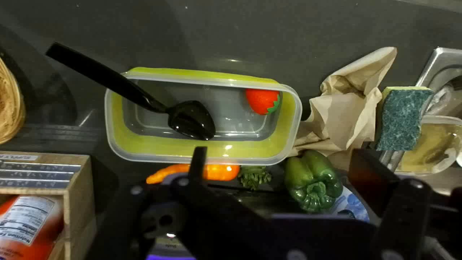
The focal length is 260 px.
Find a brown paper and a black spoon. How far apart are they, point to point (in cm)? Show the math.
Brown paper: pixel (336, 129), depth ≈ 35.3 cm
Black spoon: pixel (190, 118), depth ≈ 36.3 cm
Difference in the image plane ≈ 19.7 cm
Depth difference = 36.3 - 35.3 = 1.0 cm
Straight-line distance = sqrt(difference in the image plane^2 + depth difference^2) = sqrt(19.7^2 + 1.0^2) = 19.7 cm
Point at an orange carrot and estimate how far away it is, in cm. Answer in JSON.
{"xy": [217, 172], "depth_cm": 39.2}
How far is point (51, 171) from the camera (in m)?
0.350
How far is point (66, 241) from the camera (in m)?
0.338
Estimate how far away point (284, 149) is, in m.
0.369
